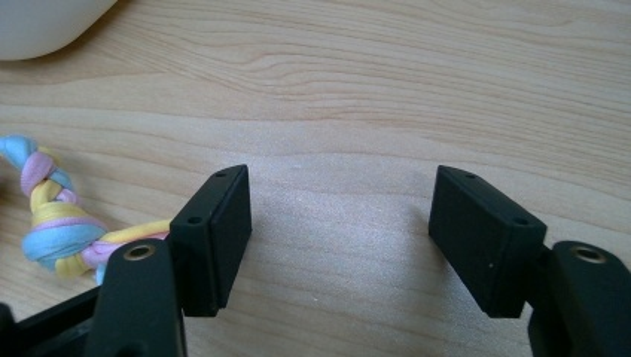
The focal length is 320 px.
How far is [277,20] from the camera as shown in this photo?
158 millimetres

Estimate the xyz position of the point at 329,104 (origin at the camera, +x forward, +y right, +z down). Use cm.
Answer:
(13.2, 0.6, -3.0)

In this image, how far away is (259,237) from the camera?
0.105m

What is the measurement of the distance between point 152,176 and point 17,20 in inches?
3.19

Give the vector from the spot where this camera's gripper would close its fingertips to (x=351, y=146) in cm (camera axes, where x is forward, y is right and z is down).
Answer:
(1.0, 0.5, -1.9)

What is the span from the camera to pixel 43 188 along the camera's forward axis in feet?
0.311

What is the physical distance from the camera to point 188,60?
0.473 feet

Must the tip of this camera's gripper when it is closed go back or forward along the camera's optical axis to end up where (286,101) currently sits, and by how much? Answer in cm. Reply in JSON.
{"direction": "forward", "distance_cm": 2.1}

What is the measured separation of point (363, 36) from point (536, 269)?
125 mm

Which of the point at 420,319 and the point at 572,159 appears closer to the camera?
the point at 420,319

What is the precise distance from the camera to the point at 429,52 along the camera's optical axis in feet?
0.487

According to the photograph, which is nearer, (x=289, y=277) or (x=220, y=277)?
(x=220, y=277)

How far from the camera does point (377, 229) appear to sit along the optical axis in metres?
0.107

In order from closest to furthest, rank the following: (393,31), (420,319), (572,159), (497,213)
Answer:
(497,213) < (420,319) < (572,159) < (393,31)

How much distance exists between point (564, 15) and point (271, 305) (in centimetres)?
19.6

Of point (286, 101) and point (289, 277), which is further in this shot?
point (286, 101)

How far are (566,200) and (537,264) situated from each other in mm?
68

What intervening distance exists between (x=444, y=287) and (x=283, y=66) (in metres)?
0.108

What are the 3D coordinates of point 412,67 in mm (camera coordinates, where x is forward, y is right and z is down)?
(143, 44, -49)

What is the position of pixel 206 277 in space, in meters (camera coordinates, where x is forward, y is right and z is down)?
(0.067, -0.022, 0.020)

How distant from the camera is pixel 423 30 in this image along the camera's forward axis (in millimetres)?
156

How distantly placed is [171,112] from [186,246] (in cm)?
8.3

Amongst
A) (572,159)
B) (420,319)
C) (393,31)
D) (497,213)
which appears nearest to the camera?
(497,213)

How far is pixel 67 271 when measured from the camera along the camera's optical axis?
93 millimetres

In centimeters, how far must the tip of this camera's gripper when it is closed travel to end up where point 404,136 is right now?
3.7

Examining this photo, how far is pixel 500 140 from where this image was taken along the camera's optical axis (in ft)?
0.412

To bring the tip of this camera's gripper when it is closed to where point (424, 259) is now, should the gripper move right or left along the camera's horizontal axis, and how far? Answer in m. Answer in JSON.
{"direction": "right", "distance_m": 0.026}
